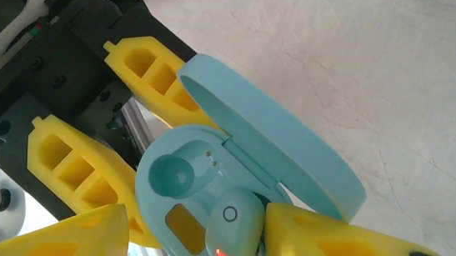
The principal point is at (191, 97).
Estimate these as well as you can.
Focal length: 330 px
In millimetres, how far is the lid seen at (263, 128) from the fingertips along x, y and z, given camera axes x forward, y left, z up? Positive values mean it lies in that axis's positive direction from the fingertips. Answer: [-19, -15, 28]
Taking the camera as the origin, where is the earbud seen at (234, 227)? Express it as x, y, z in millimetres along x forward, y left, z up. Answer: [86, -12, -34]
